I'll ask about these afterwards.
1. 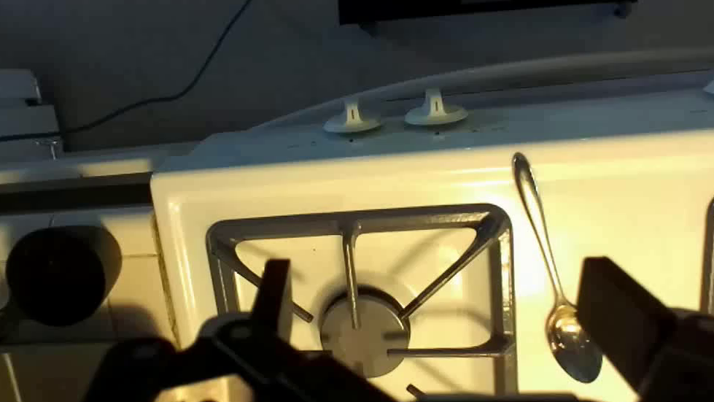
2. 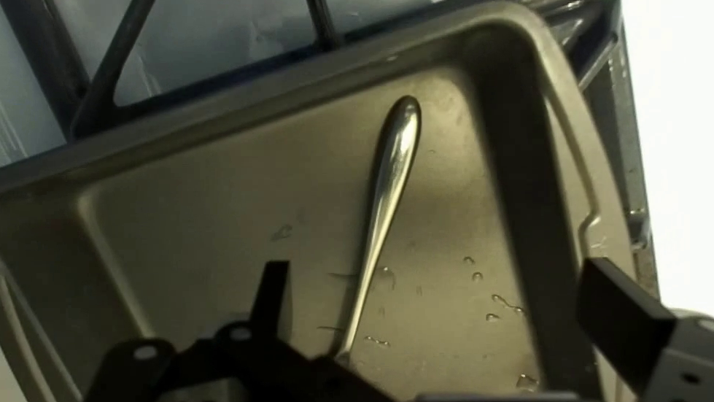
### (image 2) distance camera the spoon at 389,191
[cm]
24 cm

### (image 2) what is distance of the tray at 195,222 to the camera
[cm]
24 cm

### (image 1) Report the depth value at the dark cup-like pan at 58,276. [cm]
48 cm

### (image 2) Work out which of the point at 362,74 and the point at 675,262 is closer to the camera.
the point at 362,74

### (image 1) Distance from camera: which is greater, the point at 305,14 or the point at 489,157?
the point at 305,14

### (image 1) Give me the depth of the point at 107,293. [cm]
45 cm

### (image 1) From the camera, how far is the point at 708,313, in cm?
43 cm

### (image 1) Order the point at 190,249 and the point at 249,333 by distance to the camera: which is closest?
the point at 249,333

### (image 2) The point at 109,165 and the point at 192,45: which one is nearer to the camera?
the point at 109,165

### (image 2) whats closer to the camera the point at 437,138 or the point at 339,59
the point at 339,59

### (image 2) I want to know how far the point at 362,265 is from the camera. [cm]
25 cm

